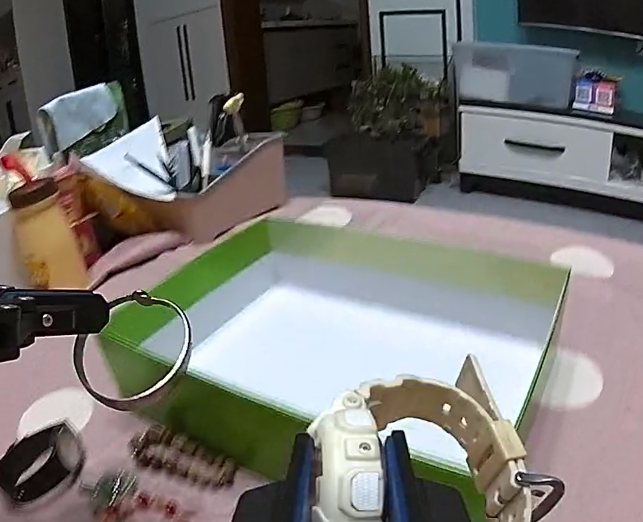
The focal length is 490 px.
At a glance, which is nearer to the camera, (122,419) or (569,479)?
(569,479)

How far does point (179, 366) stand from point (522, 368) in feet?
0.796

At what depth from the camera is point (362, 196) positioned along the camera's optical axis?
2007mm

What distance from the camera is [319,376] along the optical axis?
0.355 meters

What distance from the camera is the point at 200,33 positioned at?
2.703 meters

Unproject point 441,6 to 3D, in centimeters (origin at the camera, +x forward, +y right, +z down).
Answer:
(194.0, 50.9, -115.4)

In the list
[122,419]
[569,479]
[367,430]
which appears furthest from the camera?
[122,419]

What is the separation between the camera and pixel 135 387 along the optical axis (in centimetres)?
31.2

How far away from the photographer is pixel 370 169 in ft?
6.381

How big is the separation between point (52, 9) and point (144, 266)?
147.40 inches

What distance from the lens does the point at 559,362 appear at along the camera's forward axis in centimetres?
34.0

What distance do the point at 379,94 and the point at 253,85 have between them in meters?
1.123

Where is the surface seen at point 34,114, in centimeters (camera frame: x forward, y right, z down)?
(322.8, -222.4, -119.4)

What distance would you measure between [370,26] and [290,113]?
4.479 feet

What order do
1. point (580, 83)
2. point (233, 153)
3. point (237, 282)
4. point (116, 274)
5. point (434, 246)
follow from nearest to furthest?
point (434, 246)
point (237, 282)
point (116, 274)
point (233, 153)
point (580, 83)

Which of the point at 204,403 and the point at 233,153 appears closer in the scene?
the point at 204,403

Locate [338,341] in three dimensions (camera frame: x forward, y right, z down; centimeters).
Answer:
(39.3, 1.4, 6.5)

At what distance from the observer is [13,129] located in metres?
3.437

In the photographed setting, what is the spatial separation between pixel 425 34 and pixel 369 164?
2.340 feet

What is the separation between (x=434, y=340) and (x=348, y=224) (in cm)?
26.9

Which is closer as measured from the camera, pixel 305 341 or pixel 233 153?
pixel 305 341

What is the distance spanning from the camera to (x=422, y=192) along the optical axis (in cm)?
200.1

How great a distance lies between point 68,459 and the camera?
10.92 inches
